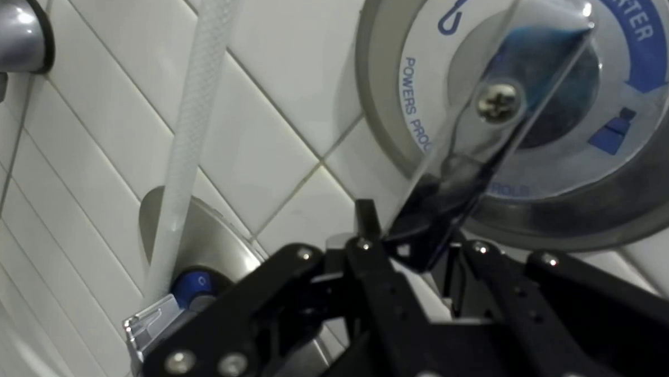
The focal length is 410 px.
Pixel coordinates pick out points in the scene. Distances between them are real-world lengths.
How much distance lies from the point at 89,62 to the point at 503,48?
11.35 inches

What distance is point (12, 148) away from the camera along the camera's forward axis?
380 mm

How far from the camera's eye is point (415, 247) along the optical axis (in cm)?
13.6

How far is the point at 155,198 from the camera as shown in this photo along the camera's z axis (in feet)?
0.94

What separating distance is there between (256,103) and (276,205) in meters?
0.06

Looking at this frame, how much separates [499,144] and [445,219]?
1.14 inches

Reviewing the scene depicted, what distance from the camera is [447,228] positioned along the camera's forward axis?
130mm

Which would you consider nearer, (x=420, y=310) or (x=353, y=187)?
(x=420, y=310)

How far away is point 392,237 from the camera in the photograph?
136mm

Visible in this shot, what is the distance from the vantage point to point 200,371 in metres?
0.08

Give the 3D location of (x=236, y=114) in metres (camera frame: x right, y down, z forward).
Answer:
(-0.055, -0.041, 0.229)

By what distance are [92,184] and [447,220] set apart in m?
0.30

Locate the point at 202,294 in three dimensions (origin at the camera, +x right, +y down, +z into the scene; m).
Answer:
(-0.084, 0.067, 0.262)

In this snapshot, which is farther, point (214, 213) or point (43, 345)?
point (43, 345)

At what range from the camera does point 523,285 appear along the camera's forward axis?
4.00 inches

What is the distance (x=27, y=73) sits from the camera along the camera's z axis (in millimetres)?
335

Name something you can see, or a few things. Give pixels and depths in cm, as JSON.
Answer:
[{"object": "lever", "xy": [476, 134], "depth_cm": 11.4}]

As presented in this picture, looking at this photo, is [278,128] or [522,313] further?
[278,128]
